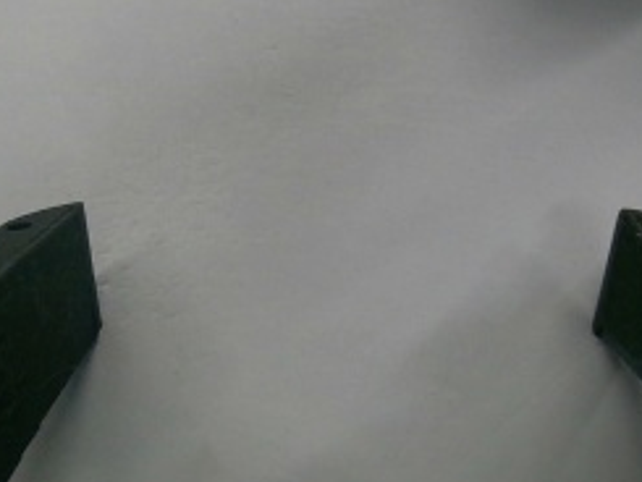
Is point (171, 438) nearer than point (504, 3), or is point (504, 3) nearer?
point (171, 438)

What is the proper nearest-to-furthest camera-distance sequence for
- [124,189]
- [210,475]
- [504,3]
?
[210,475]
[124,189]
[504,3]

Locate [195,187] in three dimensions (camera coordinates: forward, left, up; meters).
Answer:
(0.112, 0.025, 0.011)

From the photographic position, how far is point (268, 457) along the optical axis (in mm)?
91

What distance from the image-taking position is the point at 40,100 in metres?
0.119

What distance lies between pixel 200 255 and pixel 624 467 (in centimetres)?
8.1

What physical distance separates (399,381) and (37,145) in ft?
0.278

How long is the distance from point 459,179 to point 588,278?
1.21 inches

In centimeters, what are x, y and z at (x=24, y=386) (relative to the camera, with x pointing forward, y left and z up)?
(7.0, 3.7, -1.8)

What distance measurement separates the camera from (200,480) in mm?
89

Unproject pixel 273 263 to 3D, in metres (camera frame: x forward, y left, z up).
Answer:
(0.106, 0.009, -0.004)

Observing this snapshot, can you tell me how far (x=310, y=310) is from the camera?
0.102 metres

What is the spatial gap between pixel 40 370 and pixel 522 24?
4.88 inches

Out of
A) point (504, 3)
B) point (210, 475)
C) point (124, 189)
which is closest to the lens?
point (210, 475)

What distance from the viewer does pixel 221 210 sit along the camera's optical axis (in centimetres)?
11.0

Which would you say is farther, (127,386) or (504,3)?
(504,3)

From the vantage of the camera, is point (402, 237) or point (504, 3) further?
point (504, 3)

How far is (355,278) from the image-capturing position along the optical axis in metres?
0.105

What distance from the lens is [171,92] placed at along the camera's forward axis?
0.121 m

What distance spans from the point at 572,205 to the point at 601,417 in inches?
1.62

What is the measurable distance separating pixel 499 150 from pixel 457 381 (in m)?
0.050

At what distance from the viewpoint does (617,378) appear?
3.90 inches

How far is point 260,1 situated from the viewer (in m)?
0.134
